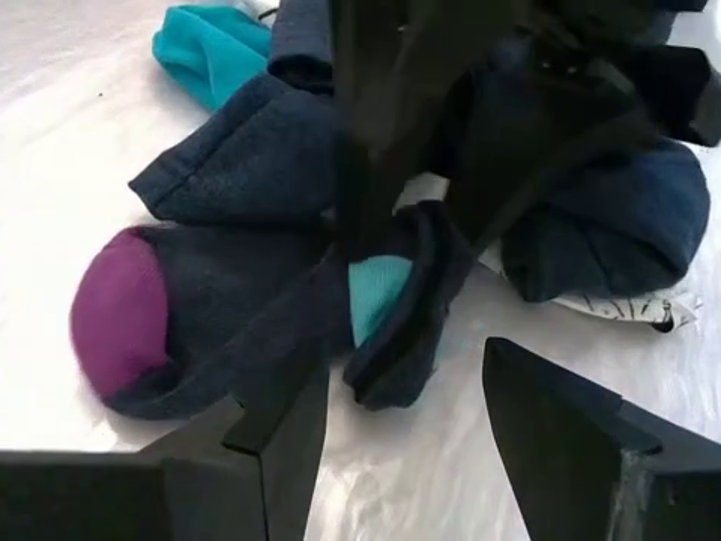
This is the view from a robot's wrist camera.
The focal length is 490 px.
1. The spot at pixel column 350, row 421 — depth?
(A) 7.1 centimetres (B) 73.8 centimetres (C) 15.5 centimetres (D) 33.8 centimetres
C
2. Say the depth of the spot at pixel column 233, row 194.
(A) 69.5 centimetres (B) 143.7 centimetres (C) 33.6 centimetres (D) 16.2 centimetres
D
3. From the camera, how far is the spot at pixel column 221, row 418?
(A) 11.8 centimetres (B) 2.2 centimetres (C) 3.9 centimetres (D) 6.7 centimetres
D
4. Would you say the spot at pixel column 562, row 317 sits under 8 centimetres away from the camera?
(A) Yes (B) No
B
